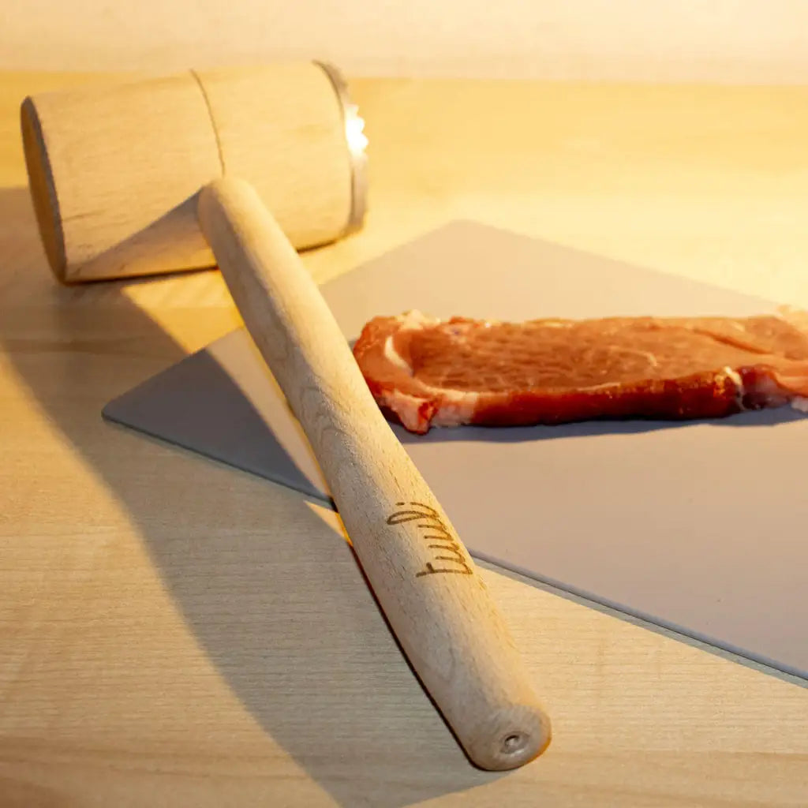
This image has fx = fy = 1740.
- the wooden meat mallet camera range: 53 centimeters
- range to the surface at column 203, row 654: 49 centimeters
- the surface at column 171, row 177 behind the surface at column 4, row 494 (depth): 12 centimeters
- estimated depth of the rounded handle end: 44 centimeters
- measured depth of the surface at column 417, row 602: 45 centimeters
